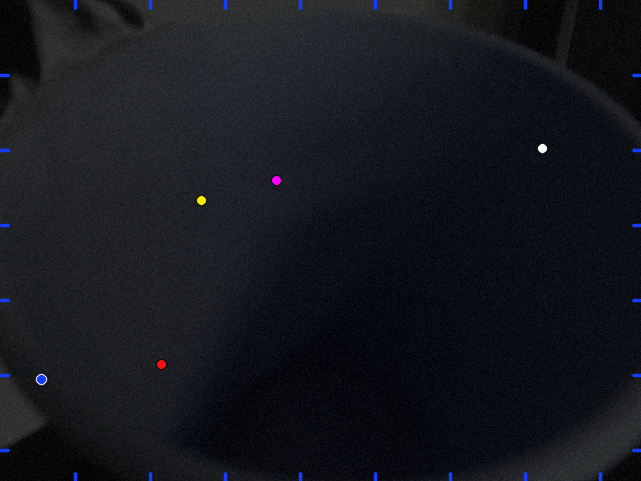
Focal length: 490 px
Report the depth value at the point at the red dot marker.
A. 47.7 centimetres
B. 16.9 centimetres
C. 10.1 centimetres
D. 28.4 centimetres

C

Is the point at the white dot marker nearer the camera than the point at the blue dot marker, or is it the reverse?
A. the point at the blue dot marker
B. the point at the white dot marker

A

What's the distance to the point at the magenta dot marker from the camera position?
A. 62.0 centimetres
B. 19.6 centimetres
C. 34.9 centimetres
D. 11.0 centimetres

D

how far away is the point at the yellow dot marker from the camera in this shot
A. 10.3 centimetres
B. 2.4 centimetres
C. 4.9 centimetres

A

